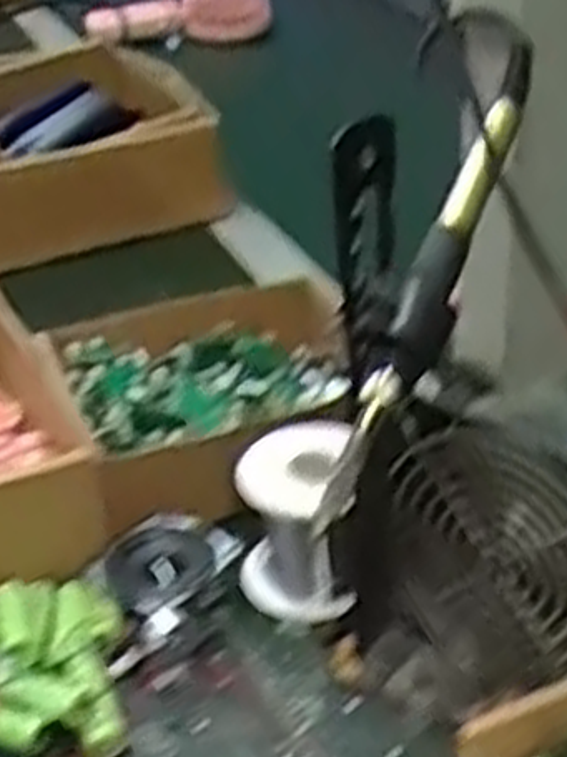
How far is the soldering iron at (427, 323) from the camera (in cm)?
45.9
